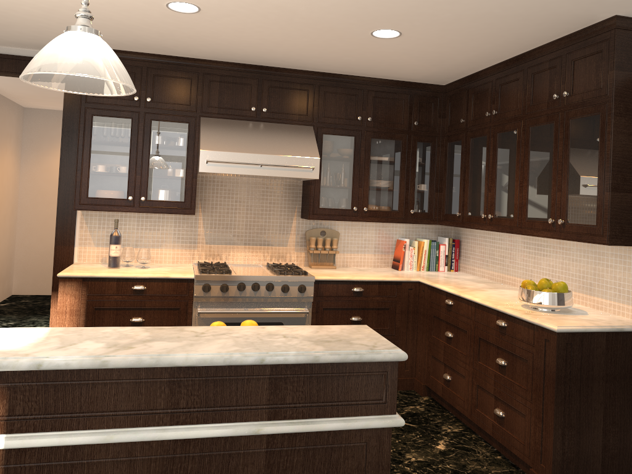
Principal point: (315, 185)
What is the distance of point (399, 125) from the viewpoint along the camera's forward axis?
4791 millimetres

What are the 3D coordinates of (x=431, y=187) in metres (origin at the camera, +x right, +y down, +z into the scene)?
(1.03, 0.02, 4.86)

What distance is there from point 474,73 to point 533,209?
1.34m

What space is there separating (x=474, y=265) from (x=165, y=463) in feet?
12.6

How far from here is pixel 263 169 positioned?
4.19 metres

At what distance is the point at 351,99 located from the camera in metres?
4.70

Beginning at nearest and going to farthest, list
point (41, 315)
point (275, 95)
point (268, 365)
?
point (268, 365), point (275, 95), point (41, 315)

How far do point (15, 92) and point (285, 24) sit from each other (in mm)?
4502

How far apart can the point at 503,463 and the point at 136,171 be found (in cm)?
324

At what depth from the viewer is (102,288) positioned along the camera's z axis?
3894mm

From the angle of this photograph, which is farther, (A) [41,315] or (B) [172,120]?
(A) [41,315]

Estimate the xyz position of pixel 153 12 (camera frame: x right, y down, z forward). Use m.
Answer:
(-0.98, -1.05, 3.30)

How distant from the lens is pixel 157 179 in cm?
430

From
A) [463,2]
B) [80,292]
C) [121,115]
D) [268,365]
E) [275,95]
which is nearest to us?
[268,365]

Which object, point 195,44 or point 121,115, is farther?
point 121,115

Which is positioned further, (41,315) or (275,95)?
(41,315)

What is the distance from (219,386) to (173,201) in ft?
9.97

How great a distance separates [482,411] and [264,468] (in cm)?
248

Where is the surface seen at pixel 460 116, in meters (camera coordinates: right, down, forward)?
(1.23, -0.58, 4.62)

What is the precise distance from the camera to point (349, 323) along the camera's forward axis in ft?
14.3

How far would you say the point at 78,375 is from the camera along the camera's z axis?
134cm

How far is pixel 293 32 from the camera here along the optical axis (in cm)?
355

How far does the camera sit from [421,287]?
4444mm
